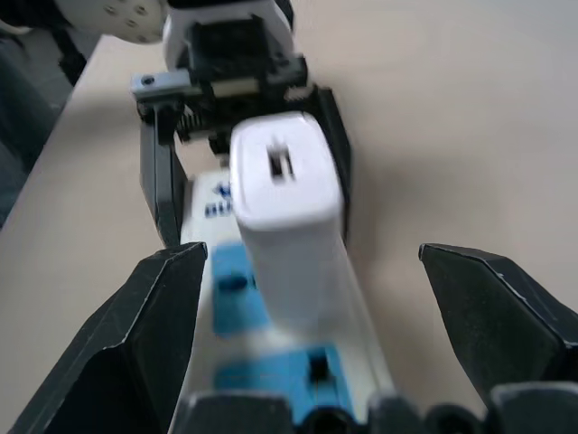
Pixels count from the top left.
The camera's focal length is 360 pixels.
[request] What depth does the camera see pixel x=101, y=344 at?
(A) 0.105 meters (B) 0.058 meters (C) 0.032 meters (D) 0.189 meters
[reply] B
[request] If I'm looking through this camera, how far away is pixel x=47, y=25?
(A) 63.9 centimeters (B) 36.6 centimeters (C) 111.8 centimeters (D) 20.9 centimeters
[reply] D
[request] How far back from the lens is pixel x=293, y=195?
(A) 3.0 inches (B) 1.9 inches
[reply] A
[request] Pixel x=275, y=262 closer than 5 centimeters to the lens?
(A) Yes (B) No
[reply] B
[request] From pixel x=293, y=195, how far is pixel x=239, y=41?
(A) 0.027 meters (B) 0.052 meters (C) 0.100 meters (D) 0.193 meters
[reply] C
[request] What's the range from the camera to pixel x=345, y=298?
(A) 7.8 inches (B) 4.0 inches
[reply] B
